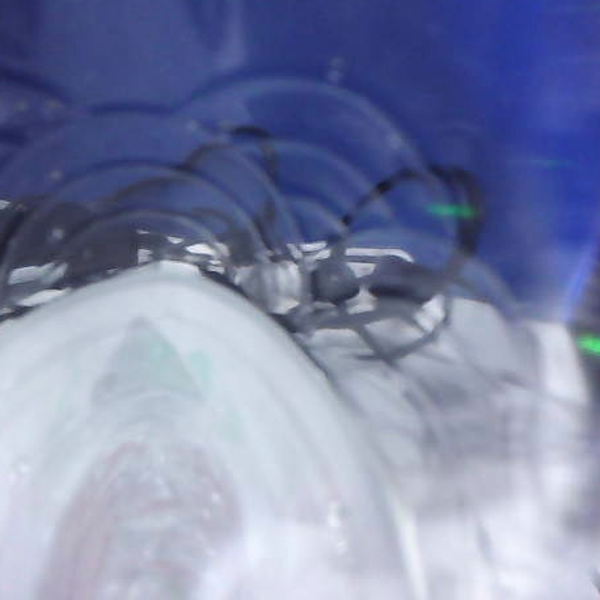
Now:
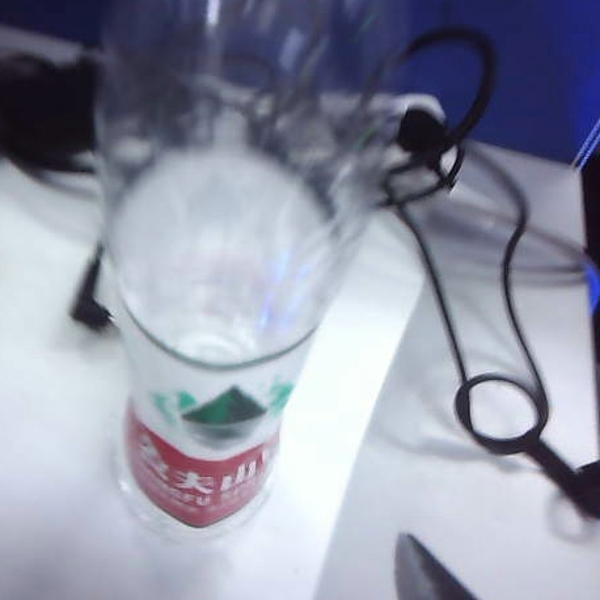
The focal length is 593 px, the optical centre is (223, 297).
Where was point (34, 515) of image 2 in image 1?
out of view
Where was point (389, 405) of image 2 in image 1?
out of view
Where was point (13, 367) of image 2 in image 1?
out of view
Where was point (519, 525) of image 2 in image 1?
out of view
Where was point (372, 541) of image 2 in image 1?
out of view
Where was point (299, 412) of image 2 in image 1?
out of view
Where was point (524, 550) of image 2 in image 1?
out of view
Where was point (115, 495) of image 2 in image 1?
out of view
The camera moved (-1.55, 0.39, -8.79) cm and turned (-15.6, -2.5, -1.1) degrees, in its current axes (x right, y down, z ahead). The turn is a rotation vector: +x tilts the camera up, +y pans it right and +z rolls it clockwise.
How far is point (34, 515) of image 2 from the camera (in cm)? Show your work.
In image 1: out of view, so can't triangulate
Depth ≈ 22.6 cm
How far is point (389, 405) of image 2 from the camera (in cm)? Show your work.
In image 1: out of view, so can't triangulate
Depth ≈ 26.8 cm
